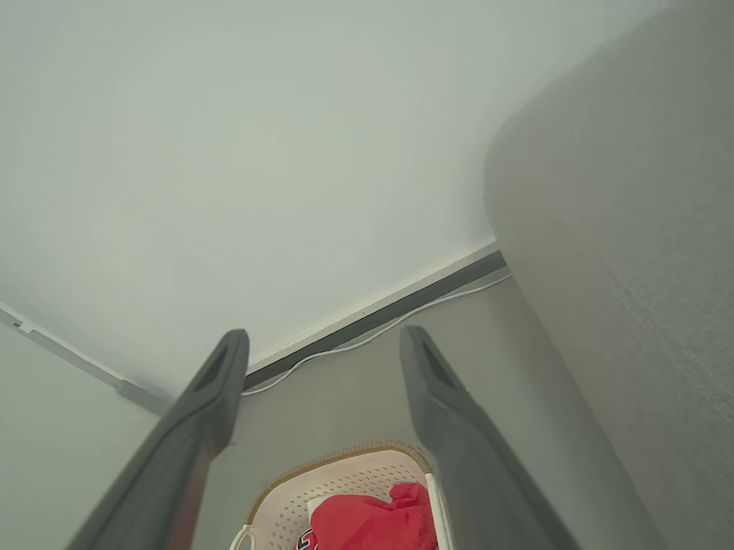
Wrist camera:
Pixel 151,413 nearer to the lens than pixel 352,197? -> no
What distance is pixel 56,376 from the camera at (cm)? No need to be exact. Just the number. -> 78
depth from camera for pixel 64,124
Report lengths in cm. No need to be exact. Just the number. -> 56
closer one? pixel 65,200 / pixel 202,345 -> pixel 65,200
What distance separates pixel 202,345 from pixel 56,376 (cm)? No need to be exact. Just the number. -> 34
